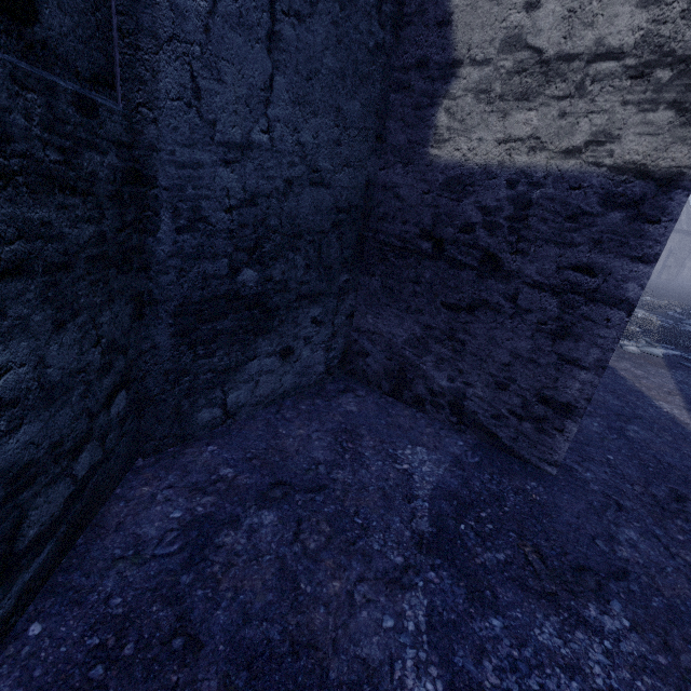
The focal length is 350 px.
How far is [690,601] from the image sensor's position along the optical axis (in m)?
2.22

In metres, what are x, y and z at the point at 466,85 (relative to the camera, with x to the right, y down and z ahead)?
(1.04, -2.22, 2.96)

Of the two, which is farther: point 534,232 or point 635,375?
point 635,375

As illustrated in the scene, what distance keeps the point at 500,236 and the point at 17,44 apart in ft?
10.2

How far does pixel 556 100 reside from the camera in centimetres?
262

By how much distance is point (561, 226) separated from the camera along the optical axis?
2768mm

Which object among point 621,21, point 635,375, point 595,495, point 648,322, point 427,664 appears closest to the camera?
point 427,664

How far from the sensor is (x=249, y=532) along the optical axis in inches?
85.4

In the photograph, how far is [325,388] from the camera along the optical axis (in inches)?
160

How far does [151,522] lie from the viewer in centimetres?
213

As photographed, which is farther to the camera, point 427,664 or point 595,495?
point 595,495

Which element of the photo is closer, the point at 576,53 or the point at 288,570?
the point at 288,570

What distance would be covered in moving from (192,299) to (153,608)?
1795 millimetres

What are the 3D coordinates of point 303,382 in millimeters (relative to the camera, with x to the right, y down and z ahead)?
(-462, 414, 3836)

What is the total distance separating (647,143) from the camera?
2385 millimetres

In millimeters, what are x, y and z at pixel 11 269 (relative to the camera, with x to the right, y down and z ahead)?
(-1227, -279, 1269)

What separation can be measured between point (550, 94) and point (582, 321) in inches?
69.6

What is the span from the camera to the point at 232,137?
2291mm

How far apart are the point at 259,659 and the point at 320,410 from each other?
7.05ft

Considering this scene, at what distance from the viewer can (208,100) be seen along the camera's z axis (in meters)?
2.10

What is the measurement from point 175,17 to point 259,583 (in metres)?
3.07

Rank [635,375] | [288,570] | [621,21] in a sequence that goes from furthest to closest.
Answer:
[635,375], [621,21], [288,570]

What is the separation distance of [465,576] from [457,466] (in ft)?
3.47
